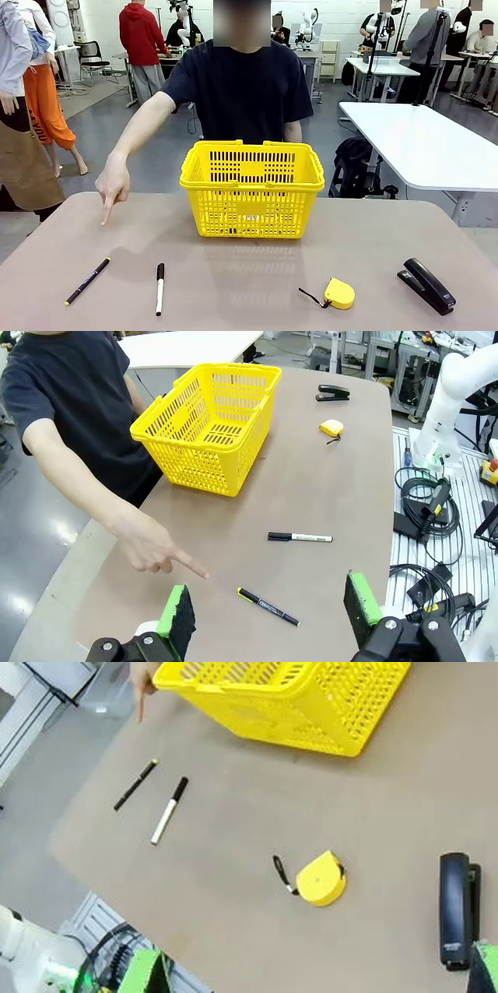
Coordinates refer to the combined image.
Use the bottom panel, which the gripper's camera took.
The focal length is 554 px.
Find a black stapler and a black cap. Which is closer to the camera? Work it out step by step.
Black stapler: at (457, 908), depth ≈ 52.6 cm
Black cap: at (182, 787), depth ≈ 97.7 cm
Depths: 52.6 < 97.7
Closer to the camera: black stapler
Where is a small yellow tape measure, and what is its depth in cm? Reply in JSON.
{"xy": [319, 879], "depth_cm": 67.1}
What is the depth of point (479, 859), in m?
0.595
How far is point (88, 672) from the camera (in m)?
4.113
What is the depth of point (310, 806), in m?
0.783
